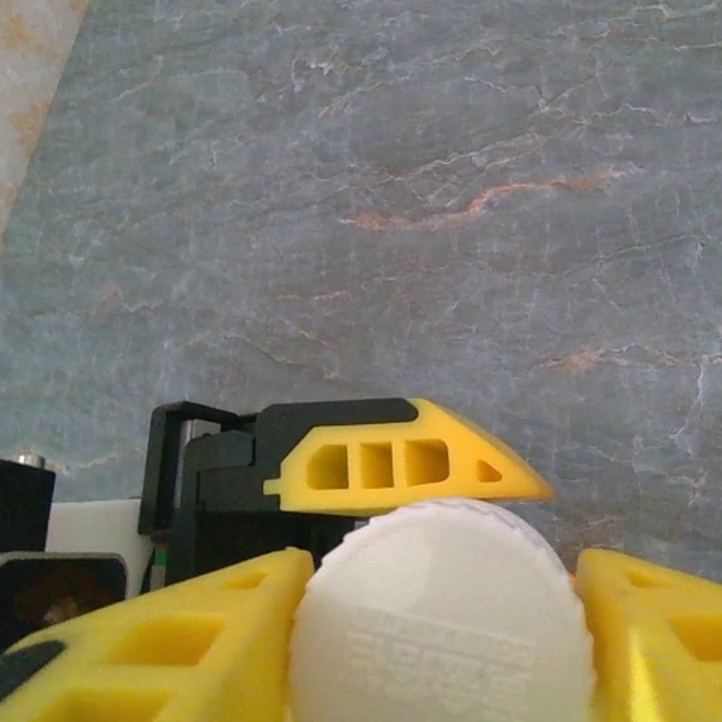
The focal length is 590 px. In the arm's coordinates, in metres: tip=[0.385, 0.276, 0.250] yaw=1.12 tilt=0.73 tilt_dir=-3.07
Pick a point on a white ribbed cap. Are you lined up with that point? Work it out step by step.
White ribbed cap: pixel (441, 615)
Spot straight below the gripper: (447, 577)
Offset right in the image ≈ 0.006 m
Offset up in the image ≈ -0.003 m
Image right, in the arm's axes = (cos(yaw), sin(yaw)) = (cos(1.12), sin(1.12)) = (0.436, 0.900)
Image up, in the arm's axes = (-sin(yaw), cos(yaw)) = (-0.900, 0.436)
Move = offset right × image right + offset up × image up = 0.006 × (0.436, 0.900) + (-0.003) × (-0.900, 0.436) = (0.005, 0.004) m
Goal = tip + move = (0.385, 0.276) + (0.005, 0.004) = (0.390, 0.280) m
Length of the move = √(0.005² + 0.004²) = 0.006 m
Lined up (within 0.02 m)? 0.006 < 0.02, so yes
